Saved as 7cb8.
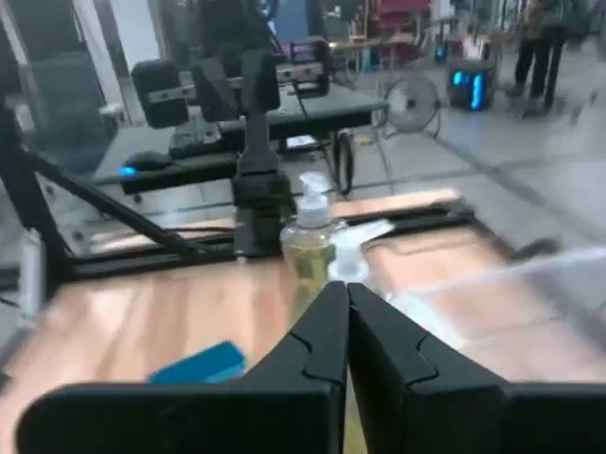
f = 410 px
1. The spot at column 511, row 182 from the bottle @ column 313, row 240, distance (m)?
It comes to 3.1 m.
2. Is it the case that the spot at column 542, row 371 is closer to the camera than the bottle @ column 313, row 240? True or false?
False.
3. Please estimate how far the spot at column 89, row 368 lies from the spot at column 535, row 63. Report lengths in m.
Straight line: 5.5 m.
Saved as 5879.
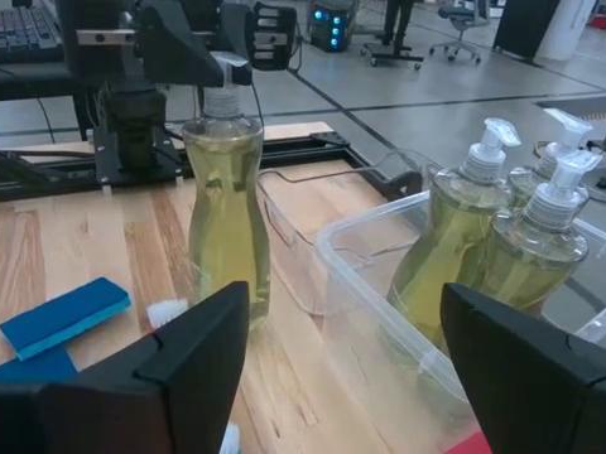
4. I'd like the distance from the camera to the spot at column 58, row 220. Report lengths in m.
0.6 m or so.
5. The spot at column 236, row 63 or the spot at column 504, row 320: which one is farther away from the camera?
The spot at column 236, row 63 sits farther back.
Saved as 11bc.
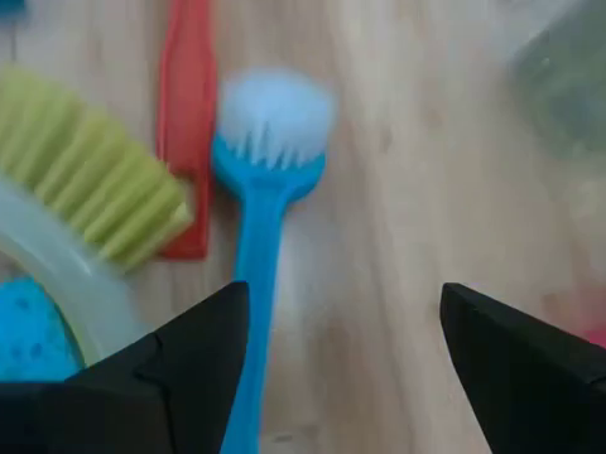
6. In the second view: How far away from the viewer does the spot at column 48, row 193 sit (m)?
0.6 m or so.
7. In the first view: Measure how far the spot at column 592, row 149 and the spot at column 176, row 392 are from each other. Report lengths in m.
~4.4 m
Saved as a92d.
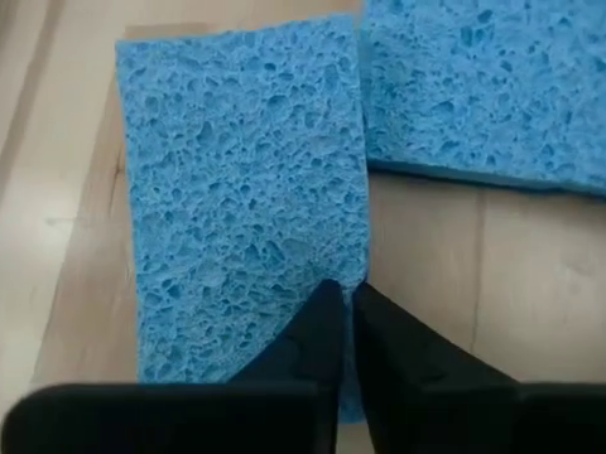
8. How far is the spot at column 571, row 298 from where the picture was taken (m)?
Somewhere near 0.1 m.
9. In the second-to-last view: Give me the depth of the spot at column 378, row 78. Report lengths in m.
The spot at column 378, row 78 sits about 0.2 m away.
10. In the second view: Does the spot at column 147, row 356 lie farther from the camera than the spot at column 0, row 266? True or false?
False.
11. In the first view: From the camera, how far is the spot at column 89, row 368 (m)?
Roughly 0.5 m.
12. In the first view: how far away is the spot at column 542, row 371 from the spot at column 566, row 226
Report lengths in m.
Straight line: 2.4 m.
